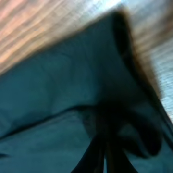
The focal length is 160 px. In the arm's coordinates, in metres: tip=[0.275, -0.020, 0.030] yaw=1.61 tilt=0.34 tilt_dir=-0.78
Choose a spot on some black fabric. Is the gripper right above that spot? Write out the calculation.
Black fabric: at (58, 96)
Going straight down, the gripper lands at: (116, 102)
Gap right in the picture ≈ -0.051 m
Gap up in the picture ≈ -0.005 m (as if seen from straight overhead; perspective puts the point's pixel above the landing spot)
Picture right, in the arm's axes = (cos(yaw), sin(yaw)) = (cos(1.61), sin(1.61)) = (-0.039, 0.999)
Picture up, in the arm's axes = (-sin(yaw), cos(yaw)) = (-0.999, -0.039)
Move = gap right · picture right + gap up · picture up = -0.051 · (-0.039, 0.999) + (-0.005) · (-0.999, -0.039) = (0.007, -0.051) m
New position = tip + move = (0.275, -0.020) + (0.007, -0.051) = (0.282, -0.071) m
Distance to move = √(0.007² + (-0.051)²) = 0.051 m
Lined up (within 0.02 m)? 0.051 ≥ 0.02, so no
